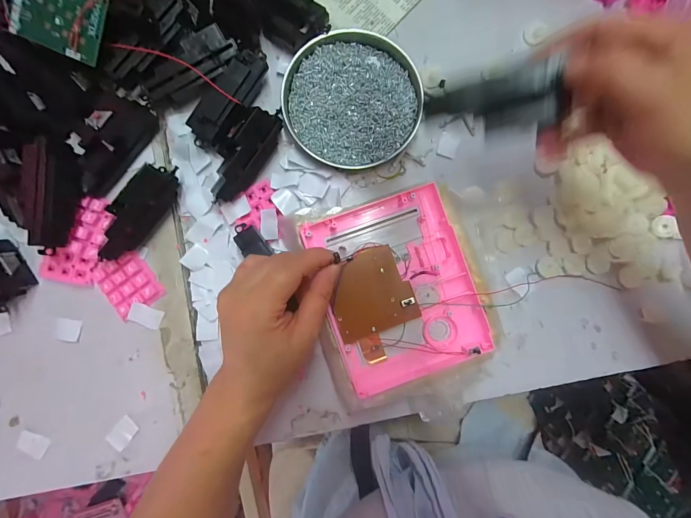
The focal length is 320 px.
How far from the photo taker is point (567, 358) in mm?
331

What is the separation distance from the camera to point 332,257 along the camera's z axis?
241 mm

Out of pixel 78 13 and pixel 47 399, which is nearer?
pixel 78 13

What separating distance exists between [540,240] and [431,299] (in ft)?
0.463

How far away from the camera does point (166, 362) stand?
31.0 centimetres

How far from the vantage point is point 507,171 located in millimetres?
329

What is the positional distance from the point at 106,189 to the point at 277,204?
16.2 centimetres

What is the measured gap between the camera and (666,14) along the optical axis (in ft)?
0.970

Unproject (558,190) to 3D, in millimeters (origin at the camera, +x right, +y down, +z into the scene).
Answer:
(222, -72, 331)

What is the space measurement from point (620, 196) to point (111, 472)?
57.6 centimetres

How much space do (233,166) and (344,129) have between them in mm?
116

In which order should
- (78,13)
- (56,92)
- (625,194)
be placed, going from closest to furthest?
(78,13) < (56,92) < (625,194)

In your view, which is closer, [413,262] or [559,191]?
[413,262]

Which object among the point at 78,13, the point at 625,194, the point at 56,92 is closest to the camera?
the point at 78,13

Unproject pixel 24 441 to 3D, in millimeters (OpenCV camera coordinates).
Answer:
(-312, 177, 307)

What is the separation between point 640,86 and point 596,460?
0.609 metres

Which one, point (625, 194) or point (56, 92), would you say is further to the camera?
point (625, 194)

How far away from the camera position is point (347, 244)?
0.975 ft

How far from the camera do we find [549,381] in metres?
0.330

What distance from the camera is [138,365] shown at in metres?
0.310

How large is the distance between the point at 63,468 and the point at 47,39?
0.388m

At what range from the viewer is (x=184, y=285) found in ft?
1.029

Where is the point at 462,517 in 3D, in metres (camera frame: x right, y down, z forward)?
(0.082, 0.181, 0.222)
